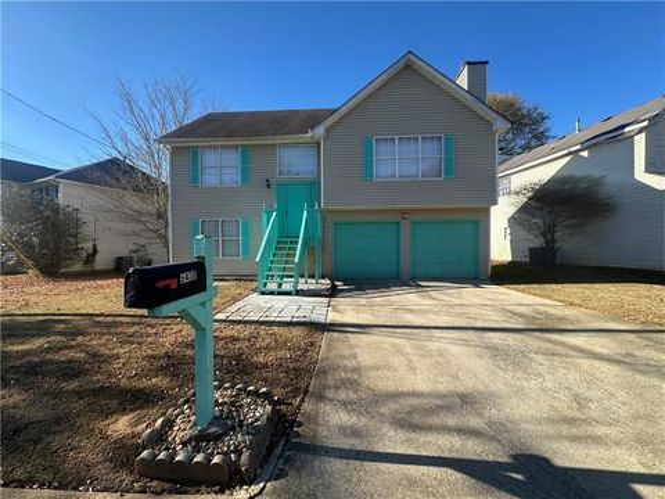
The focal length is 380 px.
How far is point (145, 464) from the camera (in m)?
2.588
